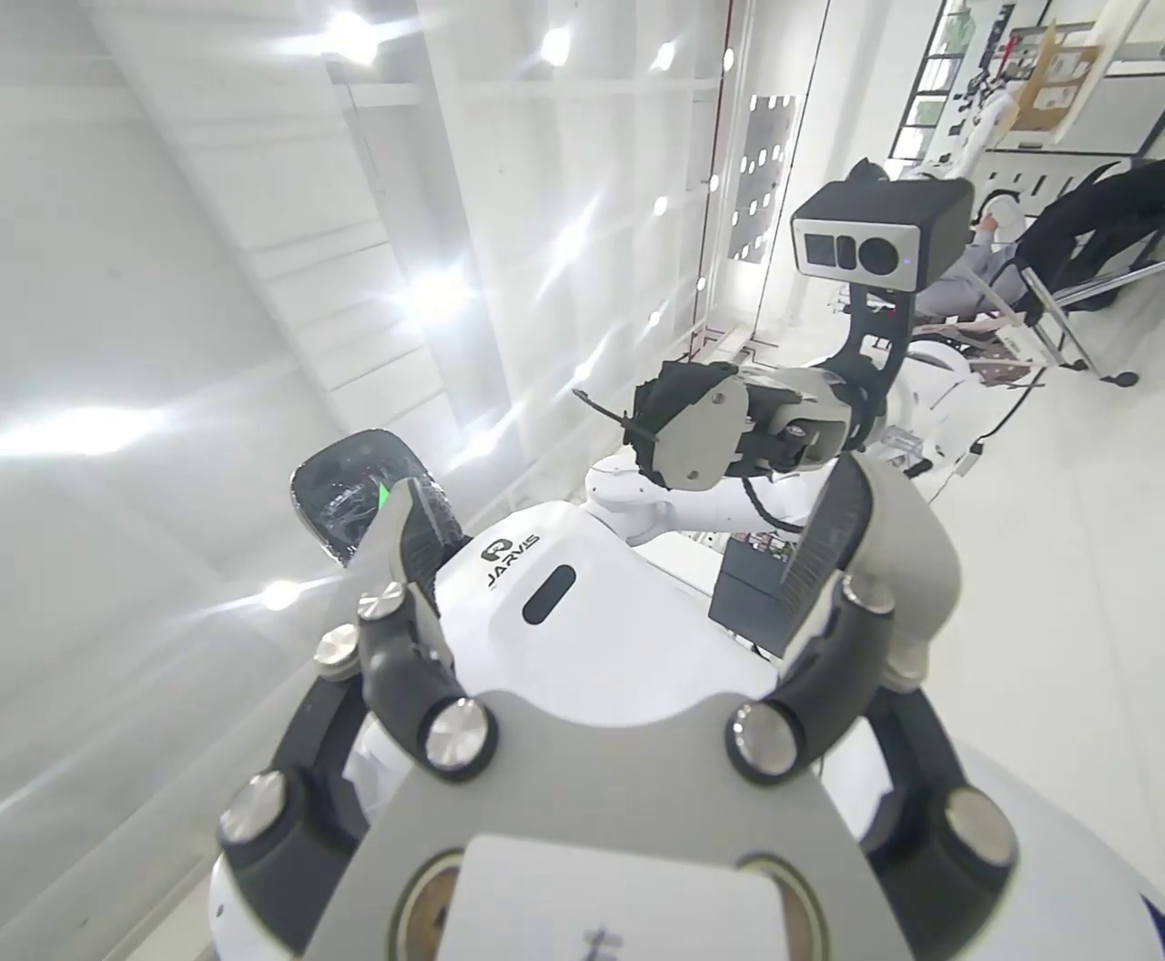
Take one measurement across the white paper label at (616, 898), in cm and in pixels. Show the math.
Physical size ≈ 3.5 cm
Endpoints: (453, 898), (779, 898)
Size in pixels = 779 - 453 = 326 px
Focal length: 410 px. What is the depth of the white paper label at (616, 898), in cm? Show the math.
Depth = focal length * physical size / size in pixels = 410 * 3.5 / 326 = 4.4 cm
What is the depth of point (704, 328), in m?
7.851
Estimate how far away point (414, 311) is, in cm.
440.1
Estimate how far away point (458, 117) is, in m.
3.968
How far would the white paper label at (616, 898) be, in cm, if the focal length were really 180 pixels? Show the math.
Depth = focal length * physical size / size in pixels = 180 * 3.5 / 326 = 1.9 cm
